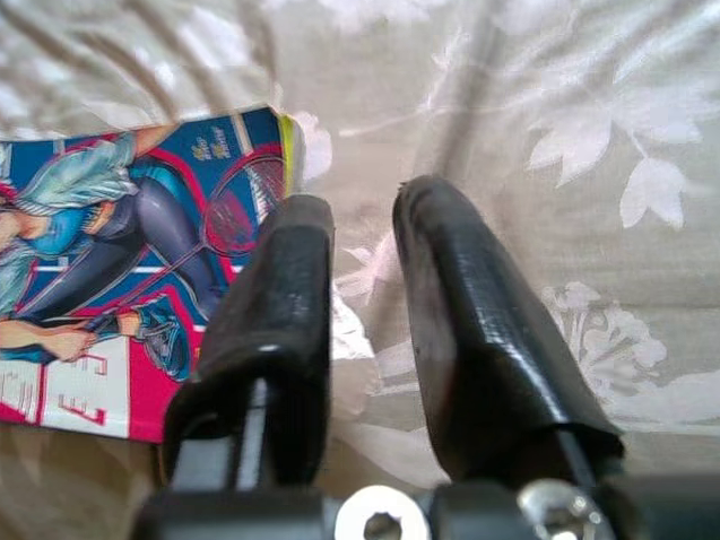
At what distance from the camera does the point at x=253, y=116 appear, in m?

0.196 m

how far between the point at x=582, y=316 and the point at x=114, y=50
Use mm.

291 mm

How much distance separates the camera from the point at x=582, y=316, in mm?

161 mm

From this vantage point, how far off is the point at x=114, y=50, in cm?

26.8 cm

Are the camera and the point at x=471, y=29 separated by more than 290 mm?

no

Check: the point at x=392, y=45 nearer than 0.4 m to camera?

yes

